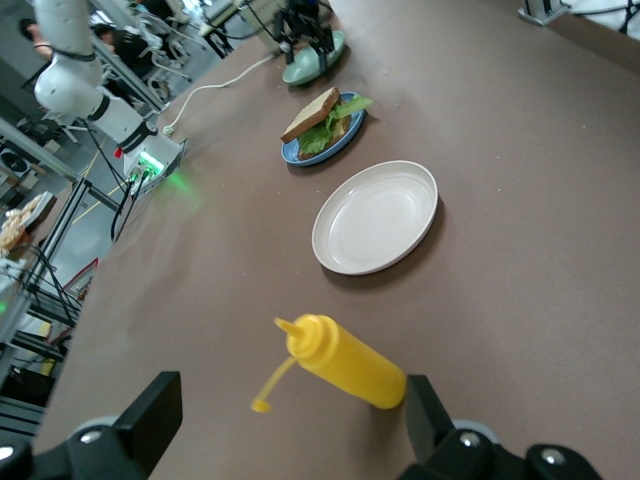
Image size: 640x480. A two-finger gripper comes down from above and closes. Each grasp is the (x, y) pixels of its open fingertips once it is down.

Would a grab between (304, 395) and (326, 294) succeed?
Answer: Yes

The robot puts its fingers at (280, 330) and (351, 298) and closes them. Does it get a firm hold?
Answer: No

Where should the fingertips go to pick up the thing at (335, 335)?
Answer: [[312, 302], [320, 385]]

